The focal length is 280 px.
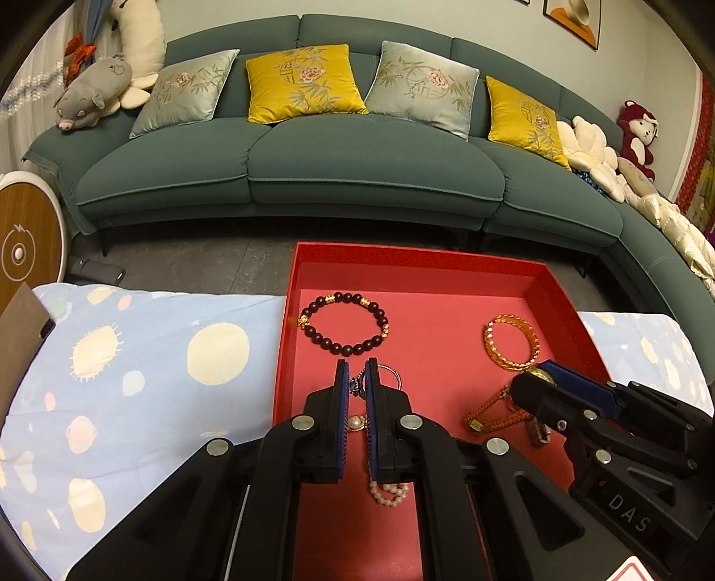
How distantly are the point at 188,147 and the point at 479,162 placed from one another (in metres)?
0.830

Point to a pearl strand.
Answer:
(388, 492)

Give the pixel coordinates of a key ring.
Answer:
(389, 375)

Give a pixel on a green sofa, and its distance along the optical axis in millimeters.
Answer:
(358,147), 623 millimeters

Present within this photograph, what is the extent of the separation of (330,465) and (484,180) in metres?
0.780

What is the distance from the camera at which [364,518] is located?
121 mm

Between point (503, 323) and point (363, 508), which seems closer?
point (363, 508)

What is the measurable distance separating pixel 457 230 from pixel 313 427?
36.07 inches

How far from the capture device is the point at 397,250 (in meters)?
0.214

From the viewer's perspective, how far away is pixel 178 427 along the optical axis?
0.139 meters

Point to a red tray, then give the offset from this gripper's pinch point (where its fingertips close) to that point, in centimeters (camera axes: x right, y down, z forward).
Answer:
(411, 267), offset (4.4, -6.2, 9.7)

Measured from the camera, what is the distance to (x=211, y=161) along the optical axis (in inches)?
22.47

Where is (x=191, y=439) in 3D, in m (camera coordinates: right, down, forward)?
(-0.107, 0.089, 0.137)

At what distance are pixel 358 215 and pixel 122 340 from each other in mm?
649

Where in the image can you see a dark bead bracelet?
(343, 322)

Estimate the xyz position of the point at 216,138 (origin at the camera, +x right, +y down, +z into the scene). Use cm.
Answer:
(-40.2, -45.5, 60.8)

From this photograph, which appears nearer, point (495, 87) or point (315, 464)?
point (315, 464)

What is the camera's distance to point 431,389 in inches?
7.31

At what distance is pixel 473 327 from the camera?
0.229 m

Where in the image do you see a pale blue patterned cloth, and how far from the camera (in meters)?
(134, 358), 0.165 meters

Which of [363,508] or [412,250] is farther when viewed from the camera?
[412,250]

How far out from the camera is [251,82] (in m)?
0.742

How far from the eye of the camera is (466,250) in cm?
94.0
